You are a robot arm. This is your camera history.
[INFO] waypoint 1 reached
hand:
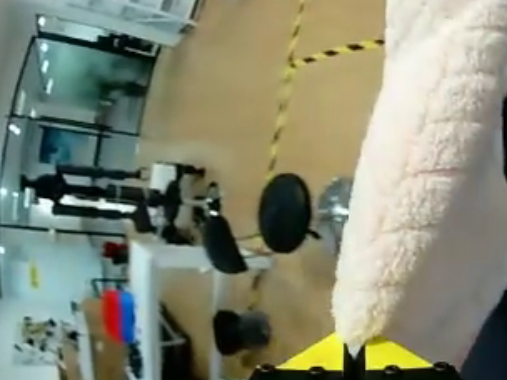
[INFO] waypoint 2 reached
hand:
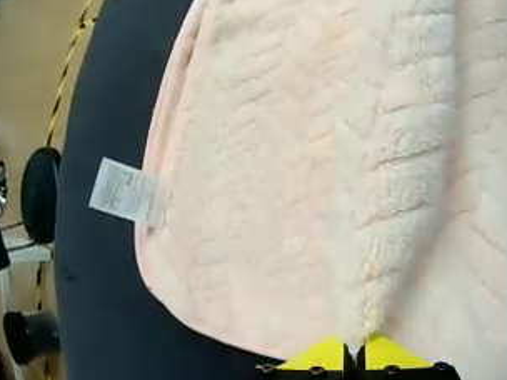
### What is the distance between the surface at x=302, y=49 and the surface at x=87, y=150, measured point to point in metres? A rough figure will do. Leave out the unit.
0.2

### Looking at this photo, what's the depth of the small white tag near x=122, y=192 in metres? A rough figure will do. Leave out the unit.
0.2

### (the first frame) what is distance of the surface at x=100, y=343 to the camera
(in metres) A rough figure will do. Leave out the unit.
2.0

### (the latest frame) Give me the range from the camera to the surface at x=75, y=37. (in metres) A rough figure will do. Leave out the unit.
1.5

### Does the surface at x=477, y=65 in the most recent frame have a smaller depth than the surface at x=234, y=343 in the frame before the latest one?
yes

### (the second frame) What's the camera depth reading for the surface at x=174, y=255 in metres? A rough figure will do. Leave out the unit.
0.2

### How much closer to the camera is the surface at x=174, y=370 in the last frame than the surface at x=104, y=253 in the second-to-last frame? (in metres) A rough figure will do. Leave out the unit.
3.5

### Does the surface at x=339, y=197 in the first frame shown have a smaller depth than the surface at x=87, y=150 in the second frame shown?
no

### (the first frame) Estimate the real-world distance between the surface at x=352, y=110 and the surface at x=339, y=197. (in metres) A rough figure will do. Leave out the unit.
0.4

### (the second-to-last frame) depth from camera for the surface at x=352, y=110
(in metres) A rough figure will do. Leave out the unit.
1.5

